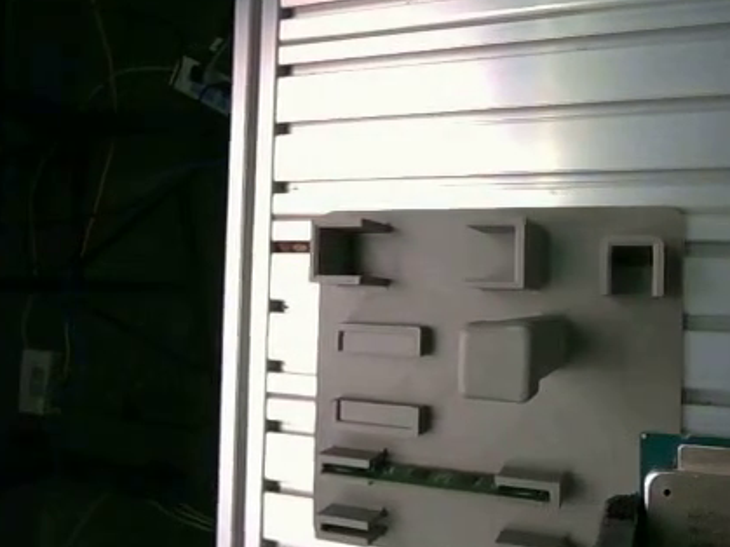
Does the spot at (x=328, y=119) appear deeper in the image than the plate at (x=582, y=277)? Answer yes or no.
yes
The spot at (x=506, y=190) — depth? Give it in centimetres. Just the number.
36.6
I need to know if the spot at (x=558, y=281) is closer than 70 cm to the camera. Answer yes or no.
yes
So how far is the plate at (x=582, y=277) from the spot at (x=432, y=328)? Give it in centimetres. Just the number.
8.4
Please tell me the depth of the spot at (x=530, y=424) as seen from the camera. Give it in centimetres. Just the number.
35.0
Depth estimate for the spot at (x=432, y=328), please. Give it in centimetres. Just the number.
37.2
